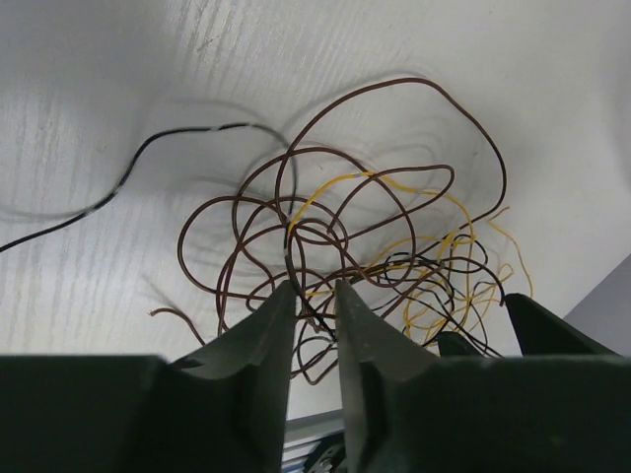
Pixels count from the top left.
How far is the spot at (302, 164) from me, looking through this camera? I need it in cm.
Approximately 17 centimeters.
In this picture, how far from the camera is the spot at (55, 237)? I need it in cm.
Approximately 14 centimeters.
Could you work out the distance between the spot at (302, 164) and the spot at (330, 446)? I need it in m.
Approximately 0.35 meters.
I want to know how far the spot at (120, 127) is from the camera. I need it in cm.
Approximately 13 centimeters.
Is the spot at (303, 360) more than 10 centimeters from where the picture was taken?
Yes.
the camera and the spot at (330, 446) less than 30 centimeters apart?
No.
